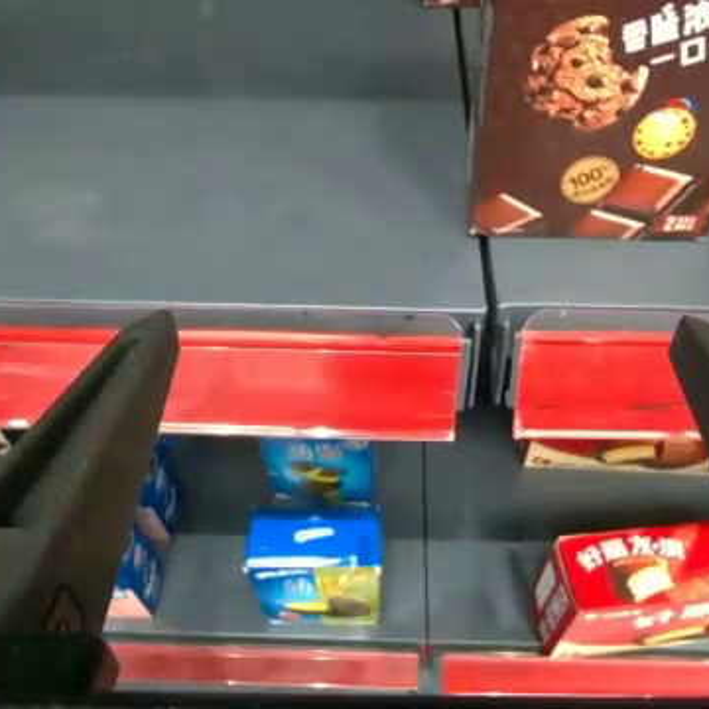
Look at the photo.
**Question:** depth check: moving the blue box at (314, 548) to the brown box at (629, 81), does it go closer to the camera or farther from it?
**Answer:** closer

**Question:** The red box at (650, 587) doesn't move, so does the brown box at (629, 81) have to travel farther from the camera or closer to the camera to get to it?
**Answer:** farther

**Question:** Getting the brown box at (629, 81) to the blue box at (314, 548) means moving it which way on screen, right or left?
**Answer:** left

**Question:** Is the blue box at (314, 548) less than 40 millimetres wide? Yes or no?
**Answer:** no

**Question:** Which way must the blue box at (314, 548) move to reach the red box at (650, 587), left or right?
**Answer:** right

